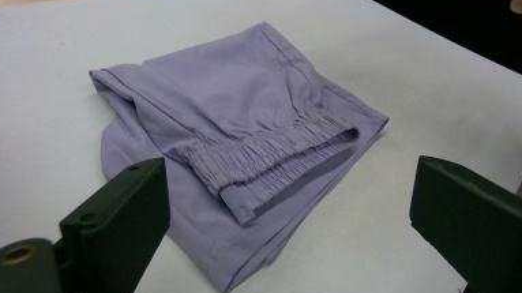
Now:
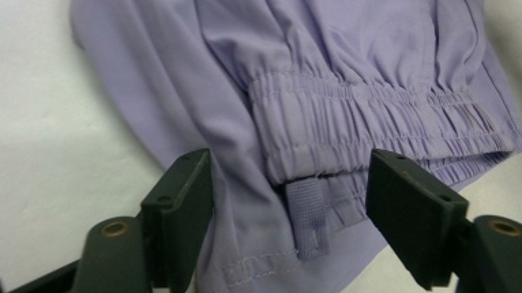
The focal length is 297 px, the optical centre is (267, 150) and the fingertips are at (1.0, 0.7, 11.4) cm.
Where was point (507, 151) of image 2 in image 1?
[351, 129]
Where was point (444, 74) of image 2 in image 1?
[302, 109]
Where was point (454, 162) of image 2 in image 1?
[324, 148]
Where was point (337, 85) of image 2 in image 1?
[234, 143]
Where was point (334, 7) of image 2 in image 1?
[224, 110]
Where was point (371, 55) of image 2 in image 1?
[256, 120]
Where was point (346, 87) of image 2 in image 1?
[240, 142]
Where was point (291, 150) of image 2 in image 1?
[214, 177]
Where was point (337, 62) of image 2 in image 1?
[230, 133]
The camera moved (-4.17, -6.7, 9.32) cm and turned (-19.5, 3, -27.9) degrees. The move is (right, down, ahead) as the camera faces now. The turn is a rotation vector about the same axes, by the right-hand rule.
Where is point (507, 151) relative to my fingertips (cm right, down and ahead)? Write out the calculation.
Match in image 1: (351, 129)
Lens distortion: small
Without the rotation = (351, 129) rotated by (19.5, -3, 27.9) degrees = (364, 68)
Shift in x = 364 - 507 = -143 px
Pixels from centre = 364 - 267 = 97 px
Depth = (focal length × move right - pixels from centre × move ahead) / shift = (297 × (-4.17) - 97 × 9.32) / (-143) = (-1238.49 - 904.04) / (-143) = -2142.53 / (-143) = 15.0 cm
Right of the camera ≈ 12.3 cm
Down from the camera ≈ 0.1 cm
Offset = (right, down, depth) - fingertips = (12.3, 0.1, 15.0) - (1.0, 0.7, 11.4) = (11.3, -0.6, 3.6) cm
Between the fingers? no
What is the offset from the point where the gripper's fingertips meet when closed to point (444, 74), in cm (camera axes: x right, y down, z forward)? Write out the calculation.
Match in image 1: (302, 109)
Lens distortion: small
Without the rotation = (302, 109) rotated by (19.5, -3, 27.9) degrees = (332, 22)
Shift in x = 332 - 444 = -112 px
Pixels from centre = 332 - 267 = 65 px
Depth = (focal length × move right - pixels from centre × move ahead) / shift = (297 × (-4.17) - 65 × 9.32) / (-112) = (-1238.49 - 605.8) / (-112) = -1844.29 / (-112) = 16.5 cm
Right of the camera ≈ 10.0 cm
Down from the camera ≈ -4.3 cm
Offset = (right, down, depth) - fingertips = (10.0, -4.3, 16.5) - (1.0, 0.7, 11.4) = (9.0, -5.0, 5.1) cm
Between the fingers? no
